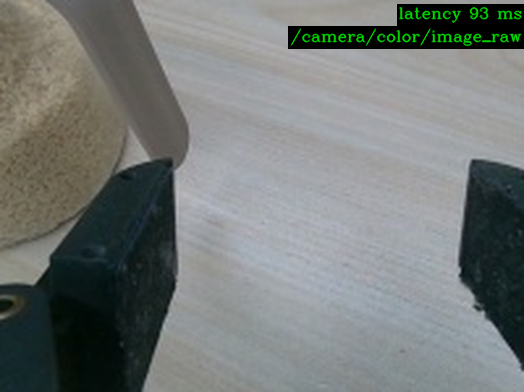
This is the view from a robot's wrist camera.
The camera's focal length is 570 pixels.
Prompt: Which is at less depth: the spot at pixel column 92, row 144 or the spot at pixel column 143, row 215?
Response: The spot at pixel column 143, row 215

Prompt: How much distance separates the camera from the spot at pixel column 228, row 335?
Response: 15.8 cm

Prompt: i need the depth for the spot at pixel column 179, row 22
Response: 23.8 cm

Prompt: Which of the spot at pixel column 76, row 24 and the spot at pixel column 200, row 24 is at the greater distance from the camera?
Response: The spot at pixel column 200, row 24

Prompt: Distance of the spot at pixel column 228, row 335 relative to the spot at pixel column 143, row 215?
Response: 8.5 cm

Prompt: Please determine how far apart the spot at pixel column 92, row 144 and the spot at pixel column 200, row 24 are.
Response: 8.4 cm

